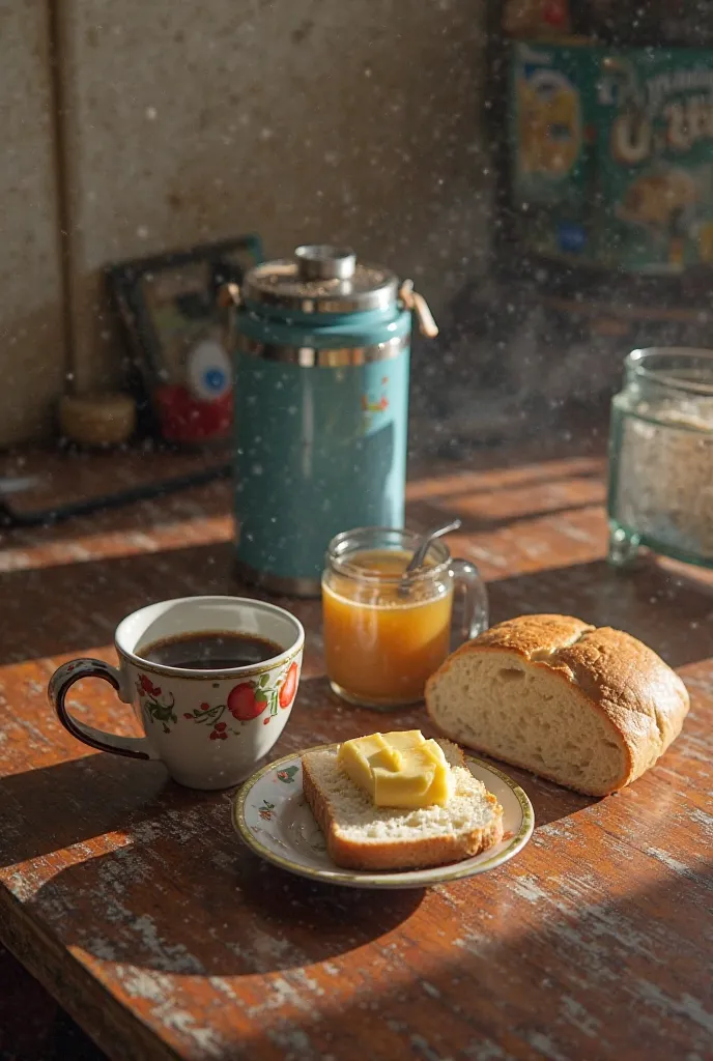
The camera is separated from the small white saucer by 1059mm.
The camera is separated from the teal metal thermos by 1346mm.
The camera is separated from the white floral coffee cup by 1093mm.
